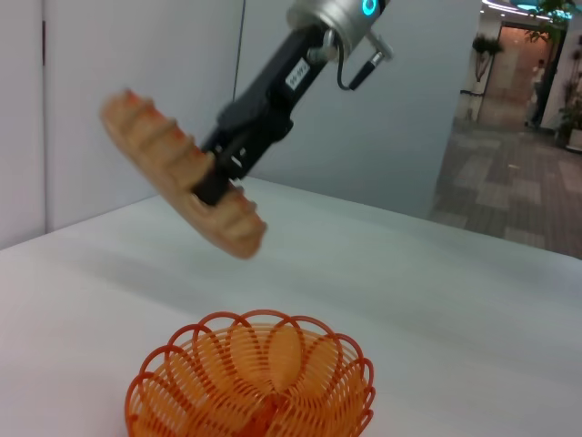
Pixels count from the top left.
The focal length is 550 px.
Tell me how far into the scene point 40,399 sits, measured from the camera. A rough figure will do. The depth is 343 millimetres.
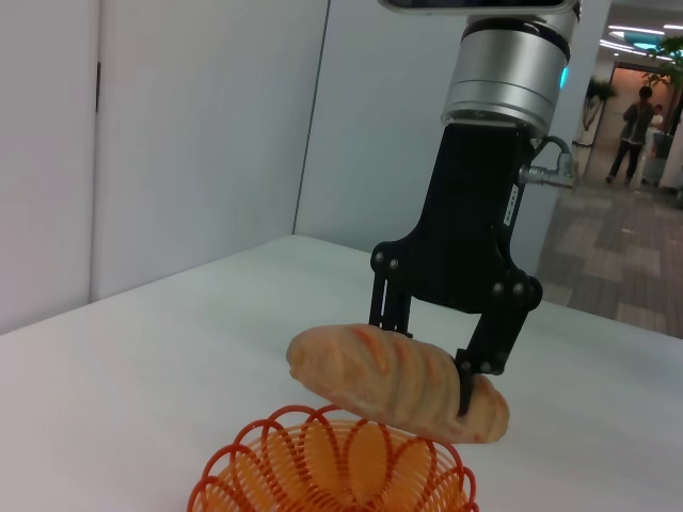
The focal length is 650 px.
Tell me how far into the scene the corridor @ 624,228 sits, measured from the camera. A rough figure will do. The depth is 3483 millimetres.
